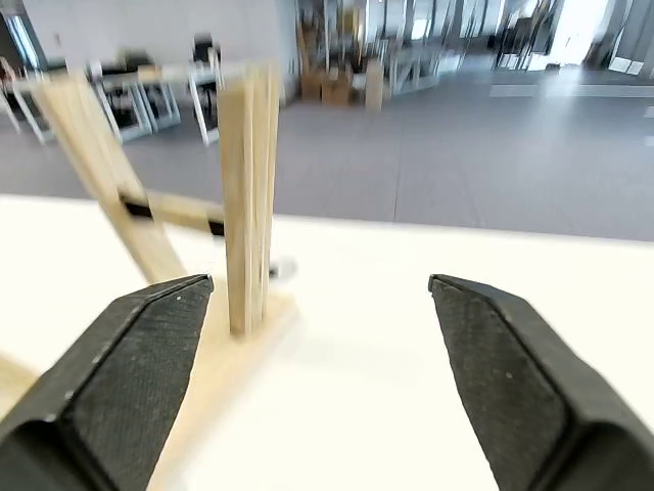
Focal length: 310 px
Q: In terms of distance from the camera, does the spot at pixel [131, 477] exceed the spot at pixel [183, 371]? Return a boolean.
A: False
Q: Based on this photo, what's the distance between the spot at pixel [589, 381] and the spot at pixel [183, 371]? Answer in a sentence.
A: Measured point to point, the spot at pixel [589, 381] and the spot at pixel [183, 371] are 8.9 cm apart.
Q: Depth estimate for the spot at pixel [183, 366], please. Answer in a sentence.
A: The spot at pixel [183, 366] lies at roughly 8.4 cm from the camera.
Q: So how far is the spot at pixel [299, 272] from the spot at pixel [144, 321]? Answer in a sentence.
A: Going straight from the spot at pixel [299, 272] to the spot at pixel [144, 321] covers 32.5 cm.
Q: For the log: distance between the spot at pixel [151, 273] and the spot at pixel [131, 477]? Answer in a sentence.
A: Measured in 3D, the distance from the spot at pixel [151, 273] to the spot at pixel [131, 477] is 27.7 cm.
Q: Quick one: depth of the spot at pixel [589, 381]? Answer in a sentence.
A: The range from the camera to the spot at pixel [589, 381] is 5.2 cm.
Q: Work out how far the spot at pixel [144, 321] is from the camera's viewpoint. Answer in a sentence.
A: The spot at pixel [144, 321] has a depth from the camera of 6.9 cm.
